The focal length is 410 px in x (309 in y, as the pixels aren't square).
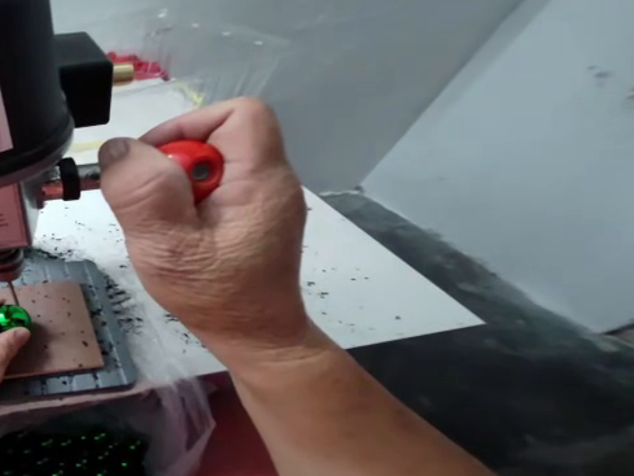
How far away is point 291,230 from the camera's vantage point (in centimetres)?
15.5

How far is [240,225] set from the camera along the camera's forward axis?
0.470 ft

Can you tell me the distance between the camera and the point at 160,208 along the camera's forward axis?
0.13m

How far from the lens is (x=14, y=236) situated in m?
0.17

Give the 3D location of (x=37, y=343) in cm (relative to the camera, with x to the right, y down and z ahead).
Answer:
(-18.9, 11.4, 28.0)

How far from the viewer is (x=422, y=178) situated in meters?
1.68

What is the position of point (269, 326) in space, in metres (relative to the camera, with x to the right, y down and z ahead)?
(-0.012, 0.040, 0.162)

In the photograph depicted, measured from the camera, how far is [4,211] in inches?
5.89

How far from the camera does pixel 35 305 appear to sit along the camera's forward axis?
0.999ft

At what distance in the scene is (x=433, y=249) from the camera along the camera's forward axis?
5.497 feet

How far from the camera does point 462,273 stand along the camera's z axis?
63.75 inches
